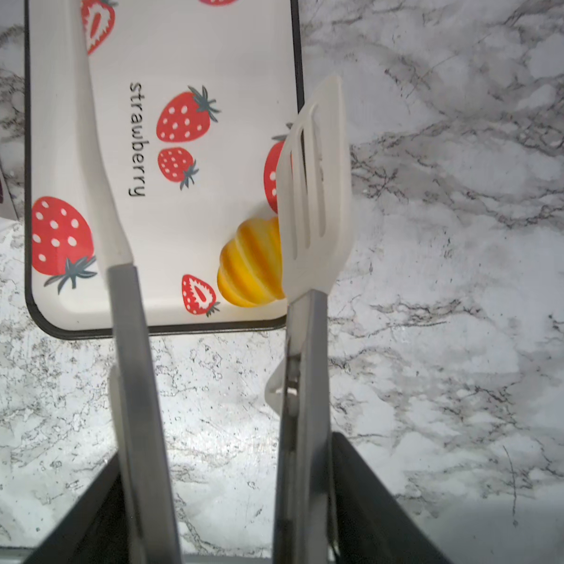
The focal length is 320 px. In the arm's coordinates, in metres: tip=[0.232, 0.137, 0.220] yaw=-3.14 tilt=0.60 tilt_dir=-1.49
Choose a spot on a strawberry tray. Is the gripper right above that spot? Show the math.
Strawberry tray: at (195, 65)
Spot straight below the gripper: (247, 359)
Error right in the picture: about -0.050 m
Error up in the picture: about 0.269 m
Picture right, in the arm's axes = (cos(yaw), sin(yaw)) = (cos(-3.14), sin(-3.14)) = (-1.000, -0.002)
Picture up, in the arm's axes = (-sin(yaw), cos(yaw)) = (0.002, -1.000)
Move = error right * picture right + error up * picture up = -0.050 * (-1.000, -0.002) + 0.269 * (0.002, -1.000) = (0.051, -0.269) m
Goal = tip + move = (0.232, 0.137) + (0.051, -0.269) = (0.283, -0.132) m
Length of the move = sqrt(0.051^2 + (-0.269)^2) = 0.274 m
Lined up (within 0.02 m)? 0.274 >= 0.02, so no
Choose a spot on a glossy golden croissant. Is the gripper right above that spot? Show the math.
Glossy golden croissant: at (248, 278)
Spot straight below the gripper: (247, 359)
Error right in the picture: about 0.002 m
Error up in the picture: about 0.065 m
Picture right, in the arm's axes = (cos(yaw), sin(yaw)) = (cos(-3.14), sin(-3.14)) = (-1.000, -0.002)
Picture up, in the arm's axes = (-sin(yaw), cos(yaw)) = (0.002, -1.000)
Move = error right * picture right + error up * picture up = 0.002 * (-1.000, -0.002) + 0.065 * (0.002, -1.000) = (-0.002, -0.065) m
Goal = tip + move = (0.232, 0.137) + (-0.002, -0.065) = (0.230, 0.072) m
Length of the move = sqrt((-0.002)^2 + (-0.065)^2) = 0.065 m
Lined up (within 0.02 m)? 0.065 >= 0.02, so no
